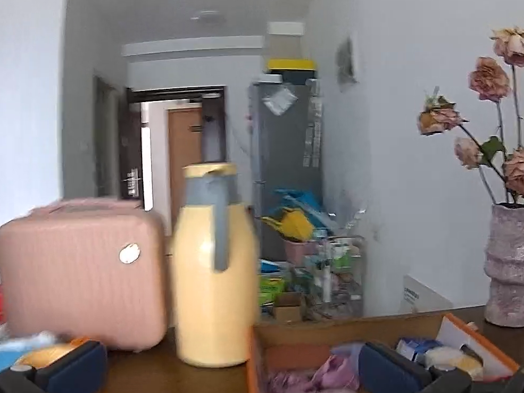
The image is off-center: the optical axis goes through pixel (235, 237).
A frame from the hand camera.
What would the coordinates of the flower vase be in the camera's reference frame (x forward, y left, z up), in cm? [61.2, -53.8, 3.0]
Measured from the camera, what are the coordinates of the tall yellow bottle along x forward, y left, z up? Please use cm. [54.6, 2.6, -0.2]
